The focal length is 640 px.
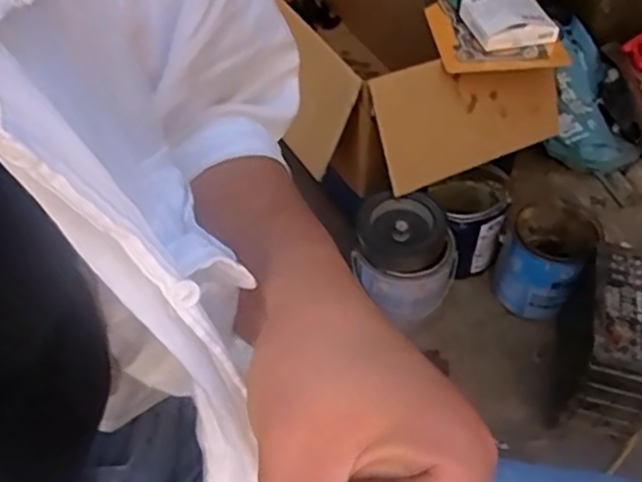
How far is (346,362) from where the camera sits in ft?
0.625

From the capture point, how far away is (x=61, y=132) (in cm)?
18.2

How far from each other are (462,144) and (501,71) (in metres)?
0.129

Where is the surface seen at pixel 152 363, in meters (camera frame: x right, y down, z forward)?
(-0.100, 0.075, 0.393)

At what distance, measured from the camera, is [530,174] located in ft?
4.582

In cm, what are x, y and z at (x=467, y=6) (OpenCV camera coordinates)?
(24.4, -38.1, 107.6)

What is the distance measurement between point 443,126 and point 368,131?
12.5cm

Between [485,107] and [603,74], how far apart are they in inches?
19.90

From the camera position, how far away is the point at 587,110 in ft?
4.414

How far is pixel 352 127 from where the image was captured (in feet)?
3.367

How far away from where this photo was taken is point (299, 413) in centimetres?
18.0

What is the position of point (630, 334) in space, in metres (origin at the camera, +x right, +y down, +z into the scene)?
(0.423, 0.128, 0.832)

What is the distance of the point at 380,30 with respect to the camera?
159.1 centimetres

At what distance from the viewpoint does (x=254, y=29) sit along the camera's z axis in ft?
1.128

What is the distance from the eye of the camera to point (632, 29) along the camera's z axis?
1389 mm

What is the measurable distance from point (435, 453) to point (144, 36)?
213 millimetres
